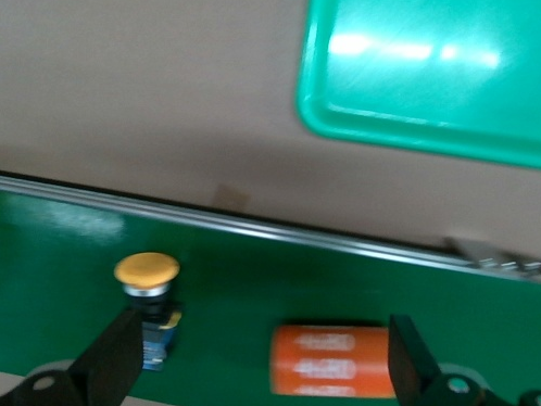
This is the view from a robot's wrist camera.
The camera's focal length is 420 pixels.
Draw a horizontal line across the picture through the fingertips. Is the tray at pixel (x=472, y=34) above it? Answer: yes
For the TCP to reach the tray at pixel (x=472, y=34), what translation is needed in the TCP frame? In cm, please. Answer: 15.0 to the right; 14.8 up; 18.2 forward
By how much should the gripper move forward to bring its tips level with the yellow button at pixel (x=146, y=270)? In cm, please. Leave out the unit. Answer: 12.4
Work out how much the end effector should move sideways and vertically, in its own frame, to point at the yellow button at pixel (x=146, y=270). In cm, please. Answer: 9.2 to the left; 2.3 down
